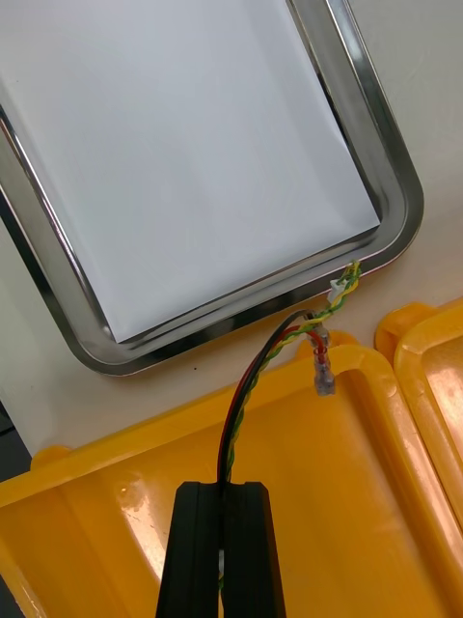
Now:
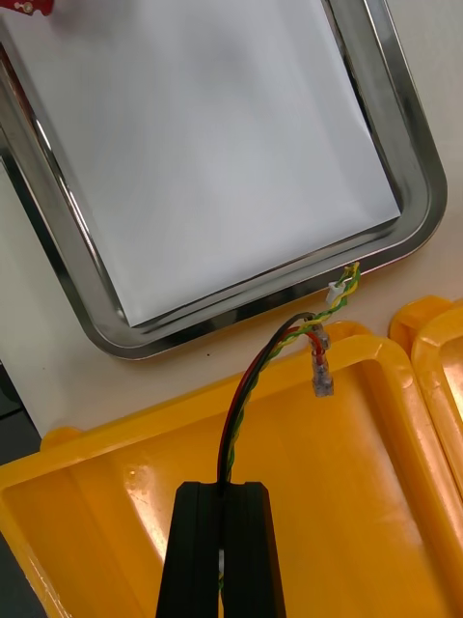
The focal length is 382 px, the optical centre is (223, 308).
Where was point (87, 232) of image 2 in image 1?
[71, 251]
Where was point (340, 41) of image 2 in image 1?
[313, 57]
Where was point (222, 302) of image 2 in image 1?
[207, 316]
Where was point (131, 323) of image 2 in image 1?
[118, 340]
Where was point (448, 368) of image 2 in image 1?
[433, 375]
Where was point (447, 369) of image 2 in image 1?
[431, 376]
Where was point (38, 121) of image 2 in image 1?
[20, 142]
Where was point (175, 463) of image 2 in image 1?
[166, 478]
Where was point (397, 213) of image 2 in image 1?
[377, 222]
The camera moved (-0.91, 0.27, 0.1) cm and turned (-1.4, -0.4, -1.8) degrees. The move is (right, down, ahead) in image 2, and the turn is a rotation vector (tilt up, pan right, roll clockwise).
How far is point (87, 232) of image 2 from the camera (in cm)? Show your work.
In image 1: (71, 251)
Lens distortion: small
With the camera's turn undone = (71, 251) rotated by (1.4, 0.4, 1.8) degrees = (75, 237)
Parallax in x = 75 - 87 = -12 px
Pixels from centre = 75 - 223 = -148 px
Depth = (focal length * move right - pixels from centre * move ahead) / parallax = (382 * (-0.91) - (-148) * 0.1) / (-12) = (-347.62 - (-14.8)) / (-12) = -332.82 / (-12) = 27.7 cm
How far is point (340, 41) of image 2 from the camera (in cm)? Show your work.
In image 1: (313, 57)
Lens distortion: too large to triangulate
Depth ≈ 24.3 cm
